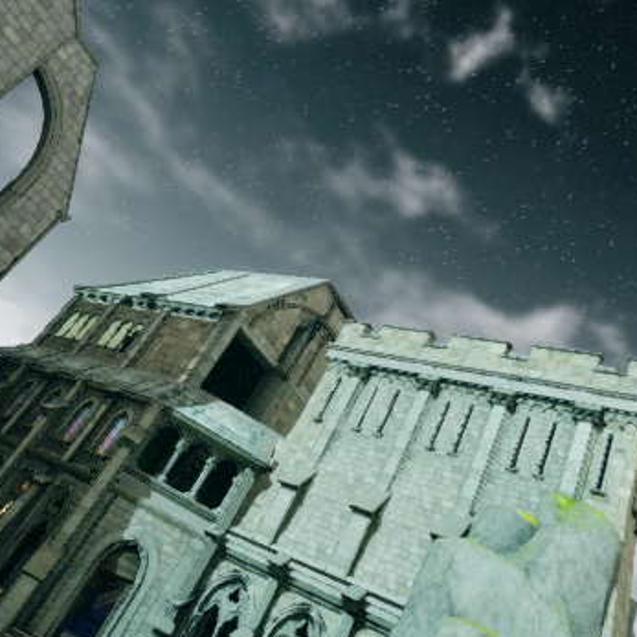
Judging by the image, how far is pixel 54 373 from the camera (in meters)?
28.8

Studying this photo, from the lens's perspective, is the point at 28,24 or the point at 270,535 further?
the point at 28,24

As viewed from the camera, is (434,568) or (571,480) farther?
(571,480)

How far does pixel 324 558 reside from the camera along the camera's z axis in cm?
2068

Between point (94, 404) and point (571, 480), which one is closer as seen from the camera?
point (571, 480)

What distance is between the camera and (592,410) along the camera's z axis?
19.4 metres

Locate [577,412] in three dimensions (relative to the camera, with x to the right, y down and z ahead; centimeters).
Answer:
(907, 325, 1974)

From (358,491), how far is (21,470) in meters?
13.9

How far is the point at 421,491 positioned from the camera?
20.9 m

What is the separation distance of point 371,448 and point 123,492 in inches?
373

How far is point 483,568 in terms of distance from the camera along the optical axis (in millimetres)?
16483

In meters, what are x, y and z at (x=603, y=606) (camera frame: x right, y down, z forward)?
(7.92, 7.96, 15.73)

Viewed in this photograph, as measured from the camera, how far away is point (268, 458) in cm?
2460

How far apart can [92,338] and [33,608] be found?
1443 cm

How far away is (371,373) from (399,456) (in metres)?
4.54

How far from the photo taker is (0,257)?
80.3ft

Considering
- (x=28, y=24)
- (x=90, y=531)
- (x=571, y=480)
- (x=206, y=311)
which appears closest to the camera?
(x=571, y=480)

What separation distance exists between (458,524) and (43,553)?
14.2 m

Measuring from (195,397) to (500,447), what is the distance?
42.1ft

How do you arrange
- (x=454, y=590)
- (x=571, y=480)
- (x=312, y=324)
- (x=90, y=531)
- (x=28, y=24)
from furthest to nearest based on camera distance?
(x=312, y=324) → (x=28, y=24) → (x=90, y=531) → (x=571, y=480) → (x=454, y=590)

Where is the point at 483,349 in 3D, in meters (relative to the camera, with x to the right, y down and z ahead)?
(6.86, 1.27, 23.56)

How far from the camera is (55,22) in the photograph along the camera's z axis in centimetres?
2511

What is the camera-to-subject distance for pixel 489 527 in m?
17.9
